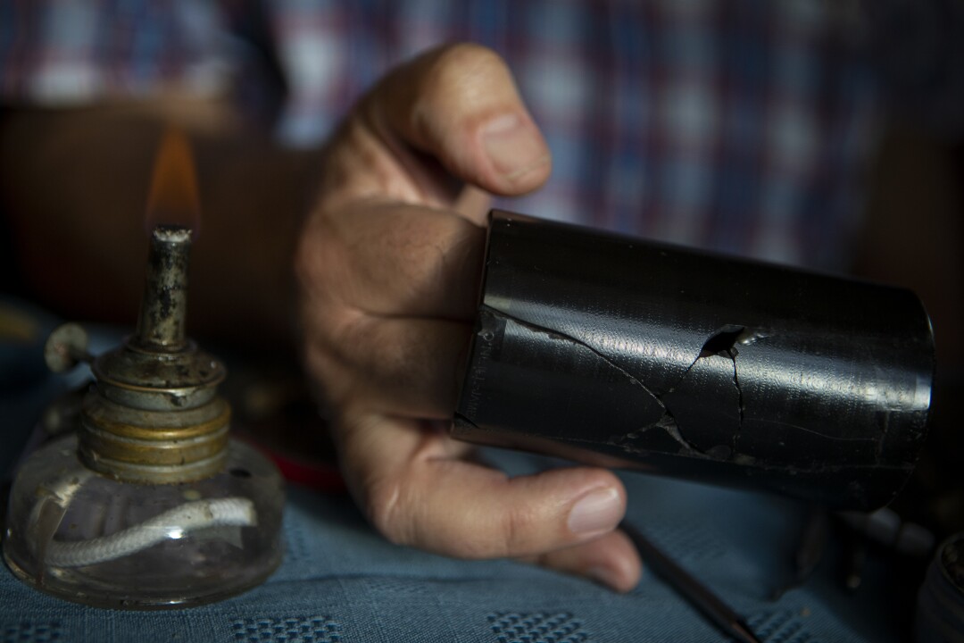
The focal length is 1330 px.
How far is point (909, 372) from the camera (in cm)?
30.2
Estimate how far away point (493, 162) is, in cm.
35.1
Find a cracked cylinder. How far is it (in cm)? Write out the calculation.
Pixel: (695, 364)
Edges: (475, 322), (926, 407)
Size in pixels = sqrt((926 - 475)^2 + (407 - 322)^2) = 459 px
True size ≈ 10.4 cm
Depth = focal length * true size / size in pixels = 1330 * 10.4 / 459 = 30.1 cm
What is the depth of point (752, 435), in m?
0.302
